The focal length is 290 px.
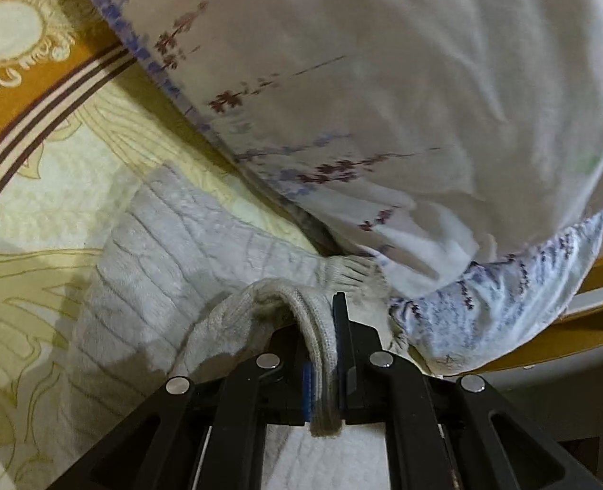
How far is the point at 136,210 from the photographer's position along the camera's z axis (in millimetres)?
98

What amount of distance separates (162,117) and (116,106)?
0.03 m

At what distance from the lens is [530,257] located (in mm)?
284

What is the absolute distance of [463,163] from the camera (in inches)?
5.14

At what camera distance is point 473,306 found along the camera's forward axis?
1.043ft

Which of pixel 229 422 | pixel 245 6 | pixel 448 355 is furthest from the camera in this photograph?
pixel 448 355

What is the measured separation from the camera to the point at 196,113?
0.435 ft

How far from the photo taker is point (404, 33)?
0.249 ft

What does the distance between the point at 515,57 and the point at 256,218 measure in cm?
15.9

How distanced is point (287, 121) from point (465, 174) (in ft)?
0.32

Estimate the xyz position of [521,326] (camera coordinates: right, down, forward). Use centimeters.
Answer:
(34.8, 13.8, 36.2)

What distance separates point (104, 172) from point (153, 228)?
0.04m

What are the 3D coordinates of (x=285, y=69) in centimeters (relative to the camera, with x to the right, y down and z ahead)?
(-0.7, -6.8, 10.0)

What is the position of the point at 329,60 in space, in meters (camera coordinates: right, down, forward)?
(0.009, -0.067, 0.092)

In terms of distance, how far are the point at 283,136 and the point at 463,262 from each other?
0.706 ft

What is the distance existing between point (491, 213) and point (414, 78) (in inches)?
5.29

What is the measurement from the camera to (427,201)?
0.561 feet

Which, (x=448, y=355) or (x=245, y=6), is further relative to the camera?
(x=448, y=355)

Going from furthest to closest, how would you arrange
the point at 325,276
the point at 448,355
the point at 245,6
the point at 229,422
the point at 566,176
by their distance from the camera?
the point at 448,355 > the point at 325,276 > the point at 566,176 > the point at 245,6 > the point at 229,422

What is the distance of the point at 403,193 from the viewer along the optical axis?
165mm

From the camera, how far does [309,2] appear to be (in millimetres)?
72

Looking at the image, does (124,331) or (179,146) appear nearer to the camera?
(124,331)
